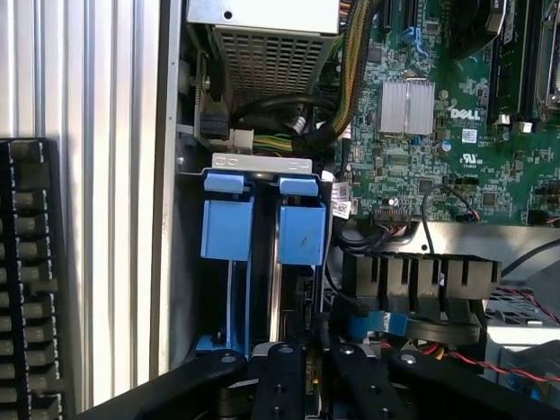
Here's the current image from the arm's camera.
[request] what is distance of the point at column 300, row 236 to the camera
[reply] It's 160 mm away.
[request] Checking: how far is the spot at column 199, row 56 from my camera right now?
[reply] I'd say 166 mm.
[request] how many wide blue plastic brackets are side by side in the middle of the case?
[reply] There are two blue brackets side by side.
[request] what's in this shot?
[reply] It's a top-down view into an open computer case, with a green motherboard at the upper right, blue plastic brackets in the middle and a black gripper at the bottom.
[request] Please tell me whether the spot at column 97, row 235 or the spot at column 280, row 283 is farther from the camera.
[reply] Probably the spot at column 97, row 235.
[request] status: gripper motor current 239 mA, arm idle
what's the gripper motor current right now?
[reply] The gripper motor current is 239 mA.
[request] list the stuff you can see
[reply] I can see a green circuit board, a silver heatsink, blue plastic brackets, a perforated metal box, cables, a black keyboard at the left edge and a black gripper.
